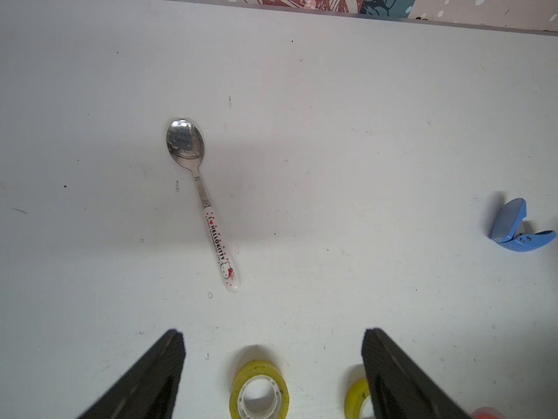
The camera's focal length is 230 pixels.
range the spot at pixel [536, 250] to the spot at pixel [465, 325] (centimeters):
13.9
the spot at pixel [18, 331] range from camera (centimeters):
19.7
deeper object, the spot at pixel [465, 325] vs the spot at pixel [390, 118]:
spot at pixel [390, 118]
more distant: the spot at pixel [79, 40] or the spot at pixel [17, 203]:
spot at pixel [79, 40]
